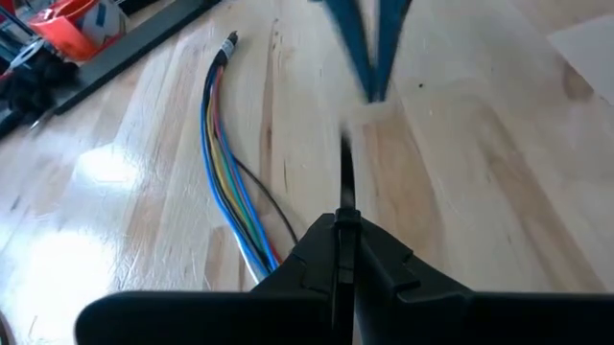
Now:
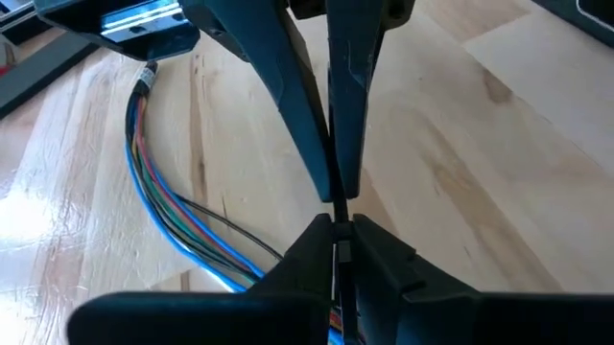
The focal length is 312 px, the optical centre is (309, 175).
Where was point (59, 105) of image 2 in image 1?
[157, 70]
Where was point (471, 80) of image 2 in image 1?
[548, 75]
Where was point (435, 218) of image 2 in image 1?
[481, 204]
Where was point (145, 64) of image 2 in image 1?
[228, 36]
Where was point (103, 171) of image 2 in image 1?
[187, 128]
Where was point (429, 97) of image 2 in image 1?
[498, 88]
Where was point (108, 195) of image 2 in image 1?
[189, 149]
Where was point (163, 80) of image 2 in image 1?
[241, 51]
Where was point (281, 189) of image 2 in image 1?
[338, 160]
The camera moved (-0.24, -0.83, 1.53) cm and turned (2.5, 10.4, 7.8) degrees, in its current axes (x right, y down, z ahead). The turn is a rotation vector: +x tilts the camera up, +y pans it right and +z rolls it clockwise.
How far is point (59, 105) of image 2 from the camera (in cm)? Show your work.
Same point in image 1: (157, 70)
Lens distortion: small
Corrected for the turn = (157, 70) rotated by (-2.5, -10.4, -7.8) degrees = (68, 101)
Disparity in x = 68 − 59 = 9 px, too small to triangulate
Estimated depth ≈ 31.3 cm
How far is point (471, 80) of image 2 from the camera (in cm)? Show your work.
Same point in image 1: (548, 75)
Lens distortion: small
Corrected for the turn = (548, 75) rotated by (-2.5, -10.4, -7.8) degrees = (454, 75)
Disparity in x = 454 − 471 = -17 px
Pixels from centre = 454 − 309 = 145 px
Depth = (focal length × move right − pixels from centre × move ahead) / disparity = (312 × (-0.24) − 145 × 1.53) / (-17) = (-74.88 − 221.85) / (-17) = -296.73 / (-17) = 17.5 cm
